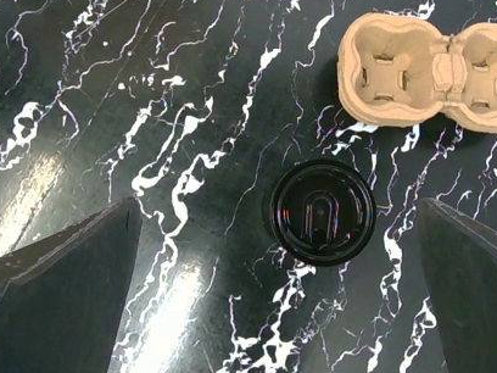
- Compared to the brown pulp cup carrier, which way vertically is the lid in the image, down or up?
- down
- gripper needs to line up with the brown pulp cup carrier. which way should it move sideways, left or right?
- right
- Horizontally in the photo, is the path from the brown pulp cup carrier to the lid to the right or to the left?
- left
